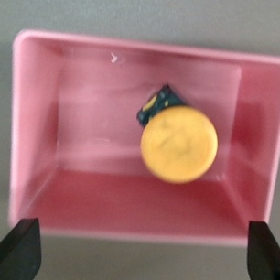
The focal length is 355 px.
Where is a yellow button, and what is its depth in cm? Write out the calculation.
Location: (179, 145)
Edge pixels: (152, 171), (206, 117)
Size in pixels = sqrt((206 - 152)^2 + (171 - 117)^2) = 76 px
Physical size ≈ 3.7 cm
Depth = focal length * physical size / size in pixels = 355 * 3.7 / 76 = 17.3 cm
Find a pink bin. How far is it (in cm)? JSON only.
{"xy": [41, 183], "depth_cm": 22.7}
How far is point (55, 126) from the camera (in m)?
0.24
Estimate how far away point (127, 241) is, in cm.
27.2
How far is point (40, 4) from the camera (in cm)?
23.2
